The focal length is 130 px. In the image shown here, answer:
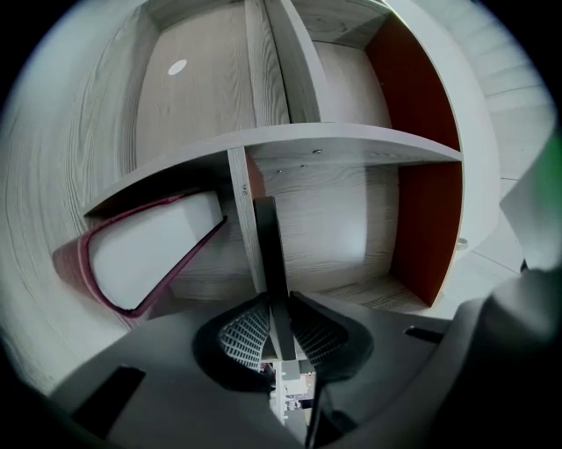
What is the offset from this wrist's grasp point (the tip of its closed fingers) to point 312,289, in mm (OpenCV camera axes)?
(59, 82, 149)

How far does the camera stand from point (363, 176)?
21.4 centimetres

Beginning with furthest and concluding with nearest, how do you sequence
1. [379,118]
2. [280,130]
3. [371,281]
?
1. [371,281]
2. [379,118]
3. [280,130]

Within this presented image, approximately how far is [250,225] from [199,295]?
0.857 feet

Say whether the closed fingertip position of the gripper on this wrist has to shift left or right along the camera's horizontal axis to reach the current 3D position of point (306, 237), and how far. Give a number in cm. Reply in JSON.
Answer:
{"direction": "right", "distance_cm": 3.8}

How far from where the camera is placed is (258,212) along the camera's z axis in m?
0.092

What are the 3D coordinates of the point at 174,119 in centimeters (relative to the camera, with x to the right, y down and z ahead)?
(-20.4, -20.5, 17.2)

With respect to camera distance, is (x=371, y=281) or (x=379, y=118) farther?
(x=371, y=281)

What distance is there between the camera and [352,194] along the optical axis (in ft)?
0.726

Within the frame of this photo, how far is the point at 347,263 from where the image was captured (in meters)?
0.254

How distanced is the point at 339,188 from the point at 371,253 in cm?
15.9

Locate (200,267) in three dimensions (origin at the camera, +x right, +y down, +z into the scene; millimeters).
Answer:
(-155, 81, 229)

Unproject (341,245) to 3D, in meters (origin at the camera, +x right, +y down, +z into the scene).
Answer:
(0.119, 0.038, 0.244)

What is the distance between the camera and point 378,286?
23.1cm

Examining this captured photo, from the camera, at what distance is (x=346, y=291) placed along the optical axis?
241 mm

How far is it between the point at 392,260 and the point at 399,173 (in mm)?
194

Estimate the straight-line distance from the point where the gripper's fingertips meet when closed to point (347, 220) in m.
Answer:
0.181

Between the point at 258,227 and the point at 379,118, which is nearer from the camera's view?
the point at 258,227

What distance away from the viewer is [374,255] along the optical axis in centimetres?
25.0

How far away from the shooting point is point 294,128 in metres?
0.083

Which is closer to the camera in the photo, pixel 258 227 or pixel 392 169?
pixel 258 227

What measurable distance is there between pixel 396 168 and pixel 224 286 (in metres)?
0.424

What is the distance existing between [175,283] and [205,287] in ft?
0.267

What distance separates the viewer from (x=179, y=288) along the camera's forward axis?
0.779 feet

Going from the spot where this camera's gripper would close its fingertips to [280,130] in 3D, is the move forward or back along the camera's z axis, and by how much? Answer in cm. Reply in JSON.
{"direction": "back", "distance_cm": 2.7}

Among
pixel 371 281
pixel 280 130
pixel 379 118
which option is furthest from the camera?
pixel 371 281

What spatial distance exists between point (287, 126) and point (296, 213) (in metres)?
0.149
